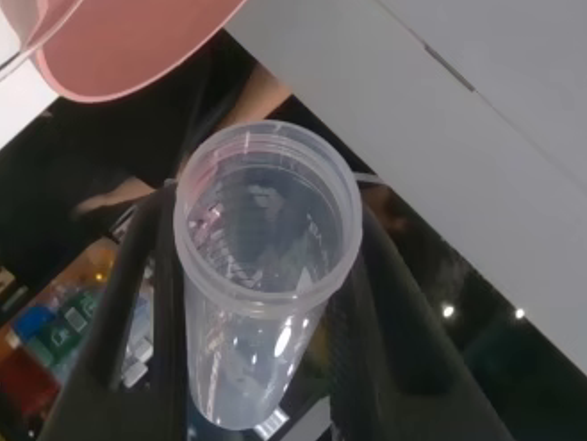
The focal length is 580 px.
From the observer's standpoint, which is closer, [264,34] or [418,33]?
[418,33]

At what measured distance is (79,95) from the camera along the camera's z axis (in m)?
0.210

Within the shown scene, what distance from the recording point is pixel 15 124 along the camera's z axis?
34.1cm

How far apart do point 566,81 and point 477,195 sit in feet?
0.668

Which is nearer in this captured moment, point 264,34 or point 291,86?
point 264,34

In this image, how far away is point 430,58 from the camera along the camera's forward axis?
0.426m

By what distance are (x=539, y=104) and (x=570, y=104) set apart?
0.86 inches

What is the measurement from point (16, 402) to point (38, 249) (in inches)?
10.16

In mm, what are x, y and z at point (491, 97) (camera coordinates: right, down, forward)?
(127, -81, 408)

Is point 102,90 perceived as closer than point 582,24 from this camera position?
Yes

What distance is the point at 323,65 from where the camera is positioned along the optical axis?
0.589m

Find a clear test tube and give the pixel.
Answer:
(259,281)

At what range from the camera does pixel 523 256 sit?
0.564 metres

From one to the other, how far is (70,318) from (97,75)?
0.644 m

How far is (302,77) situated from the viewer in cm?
67.0

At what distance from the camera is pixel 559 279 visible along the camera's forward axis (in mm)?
542

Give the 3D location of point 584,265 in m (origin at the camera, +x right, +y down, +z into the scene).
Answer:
(0.222, 0.035, 0.489)

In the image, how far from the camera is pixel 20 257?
0.825 metres
